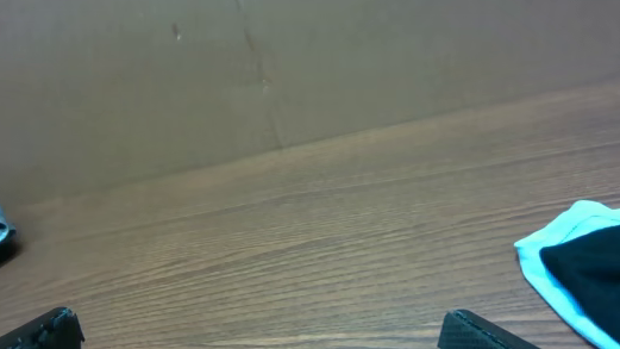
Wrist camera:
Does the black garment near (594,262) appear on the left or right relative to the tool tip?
Right
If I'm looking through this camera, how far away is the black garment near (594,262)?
262 millimeters
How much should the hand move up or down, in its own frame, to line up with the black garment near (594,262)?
Down: 85 millimeters
